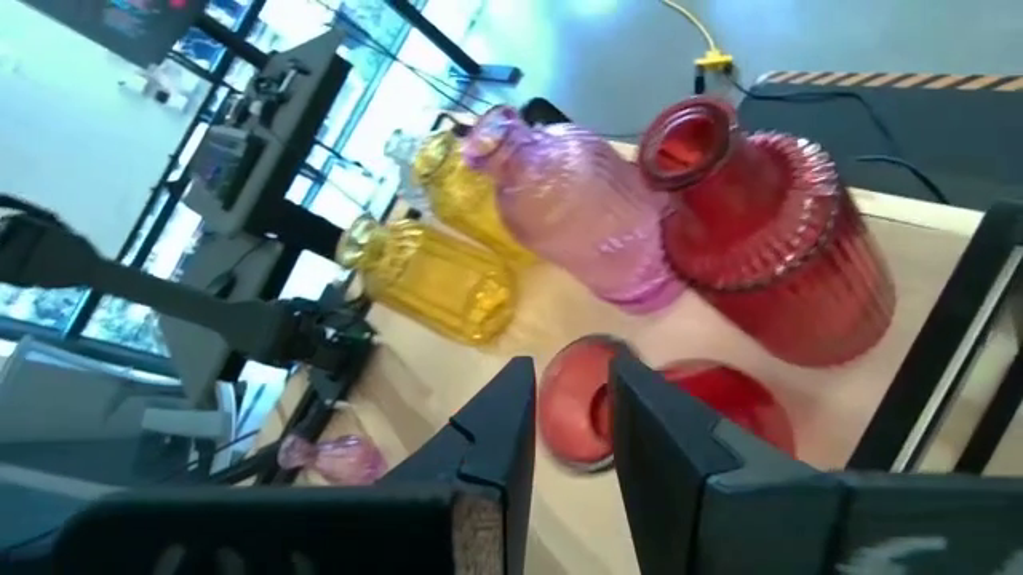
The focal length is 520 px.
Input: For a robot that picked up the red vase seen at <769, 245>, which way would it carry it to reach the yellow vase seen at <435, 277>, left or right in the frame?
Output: left
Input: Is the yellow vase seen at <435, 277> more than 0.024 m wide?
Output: Yes.
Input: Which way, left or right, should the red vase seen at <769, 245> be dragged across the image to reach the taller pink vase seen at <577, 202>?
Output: left
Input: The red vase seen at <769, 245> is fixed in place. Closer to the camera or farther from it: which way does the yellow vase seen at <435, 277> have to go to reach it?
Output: closer
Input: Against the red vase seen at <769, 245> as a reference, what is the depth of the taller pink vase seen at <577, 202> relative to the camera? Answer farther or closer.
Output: farther
